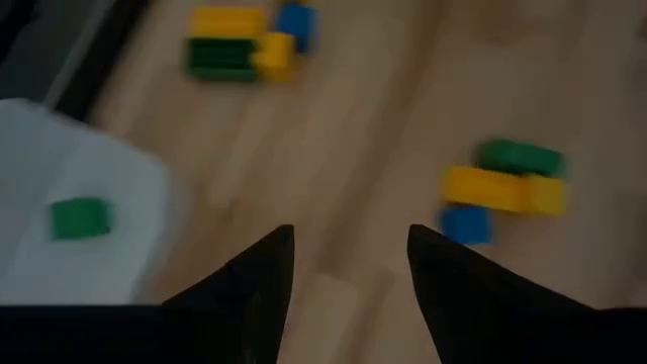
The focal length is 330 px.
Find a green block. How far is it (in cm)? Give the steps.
Position in the image: (79, 215)
Edges: (79, 197), (81, 239)
Size in pixels = sqrt((81 - 79)**2 + (239 - 197)**2) = 42 px
True size ~ 3.3 cm
Depth = focal length * true size / size in pixels = 330 * 3.3 / 42 = 25.9 cm
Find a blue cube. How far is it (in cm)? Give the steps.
Position in the image: (466, 220)
Edges: (441, 225), (490, 225)
Size in pixels = 490 - 441 = 49 px
True size ~ 3.9 cm
Depth = focal length * true size / size in pixels = 330 * 3.9 / 49 = 26.3 cm
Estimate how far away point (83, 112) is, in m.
0.296
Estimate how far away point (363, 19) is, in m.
0.318
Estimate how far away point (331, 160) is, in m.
0.301
